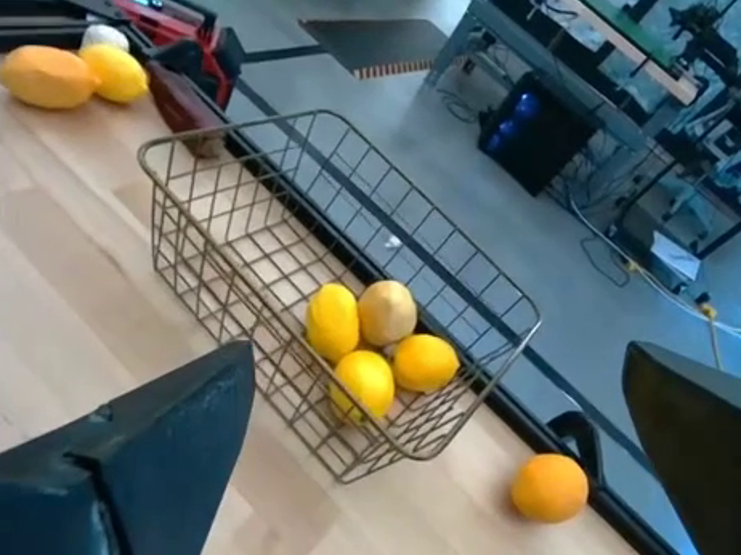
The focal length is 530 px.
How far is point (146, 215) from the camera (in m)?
0.473
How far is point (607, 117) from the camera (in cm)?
302.1
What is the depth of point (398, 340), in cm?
49.0
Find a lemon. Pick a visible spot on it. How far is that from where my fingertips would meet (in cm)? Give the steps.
Where the fingertips would meet: pixel (444, 372), depth ≈ 10.9 cm
Lemon: pixel (116, 68), depth ≈ 50.9 cm
Ahead = object depth - fingertip depth = 50.9 - 10.9 = 40.0 cm
Right of the fingertips ≈ -28.3 cm
Down from the fingertips ≈ -22.9 cm
Total distance = sqrt(ahead^2 + right^2 + down^2) = sqrt(40.0^2 + (-28.3)^2 + (-22.9)^2) = 54.1 cm
